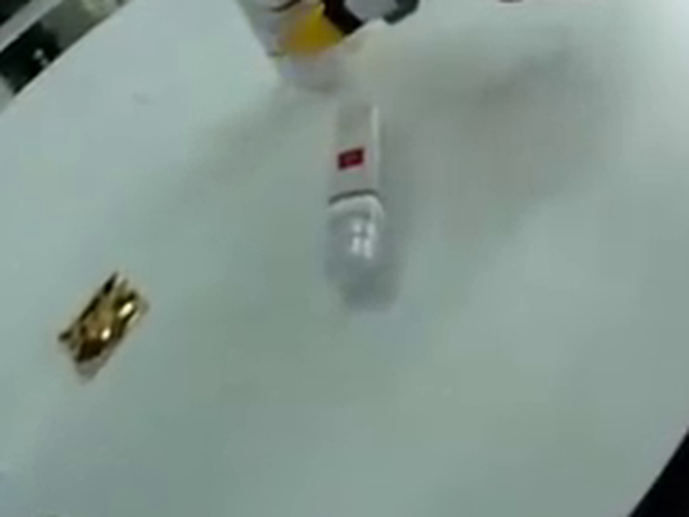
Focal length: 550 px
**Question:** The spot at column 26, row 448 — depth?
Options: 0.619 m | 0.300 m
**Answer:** 0.300 m

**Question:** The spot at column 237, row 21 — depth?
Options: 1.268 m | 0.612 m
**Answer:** 0.612 m

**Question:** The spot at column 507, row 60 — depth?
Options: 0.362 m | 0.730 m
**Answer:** 0.362 m

